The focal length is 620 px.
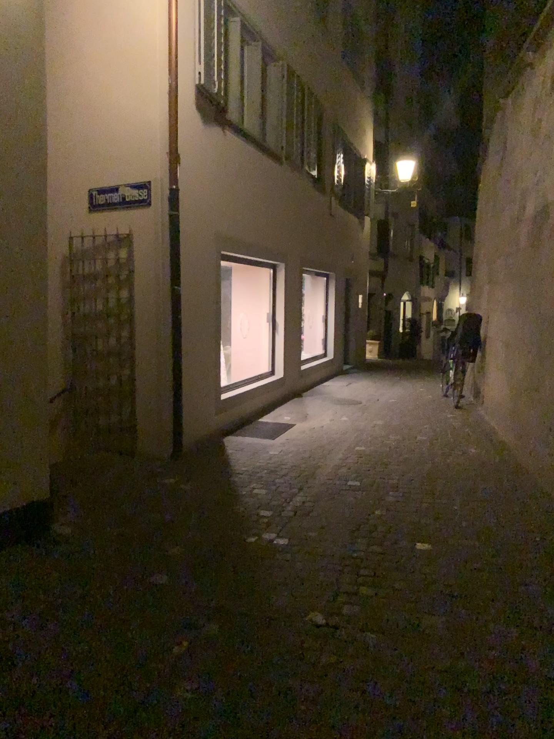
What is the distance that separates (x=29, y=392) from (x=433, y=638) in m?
2.69

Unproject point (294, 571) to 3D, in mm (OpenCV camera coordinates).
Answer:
(106, 1203, 3525)

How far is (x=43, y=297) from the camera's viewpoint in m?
3.97

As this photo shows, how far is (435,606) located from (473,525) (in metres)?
1.11

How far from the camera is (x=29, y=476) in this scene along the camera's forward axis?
3898 mm

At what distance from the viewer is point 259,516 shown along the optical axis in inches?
171

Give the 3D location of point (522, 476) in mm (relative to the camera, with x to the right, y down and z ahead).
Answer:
(1998, 932, 4992)

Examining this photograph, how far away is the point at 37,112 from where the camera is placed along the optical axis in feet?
12.1

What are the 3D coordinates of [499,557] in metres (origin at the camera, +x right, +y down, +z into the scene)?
(1.32, 1.15, 3.63)

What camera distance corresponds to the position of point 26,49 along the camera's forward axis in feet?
11.8

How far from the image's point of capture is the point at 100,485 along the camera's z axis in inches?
184

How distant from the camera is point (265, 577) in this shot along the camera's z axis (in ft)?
11.3

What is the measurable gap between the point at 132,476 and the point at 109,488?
0.28 metres

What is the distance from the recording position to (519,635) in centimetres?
283

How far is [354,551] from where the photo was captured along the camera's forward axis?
3.76m

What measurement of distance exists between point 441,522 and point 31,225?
3.24 meters
